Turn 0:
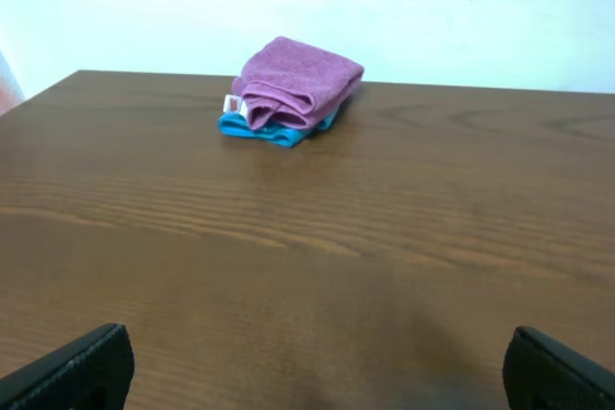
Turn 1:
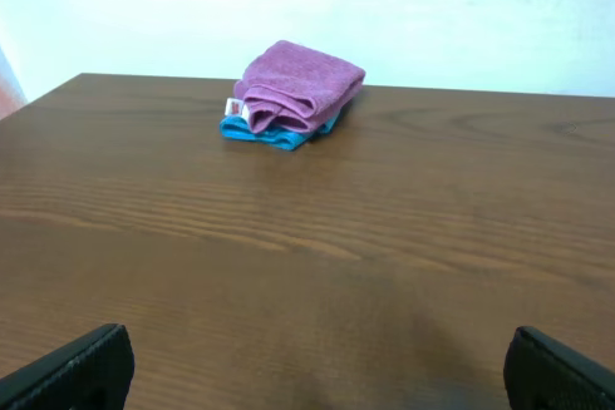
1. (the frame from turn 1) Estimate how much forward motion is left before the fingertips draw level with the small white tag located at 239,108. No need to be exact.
about 38 centimeters
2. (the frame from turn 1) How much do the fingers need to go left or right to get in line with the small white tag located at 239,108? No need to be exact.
left by 8 centimeters
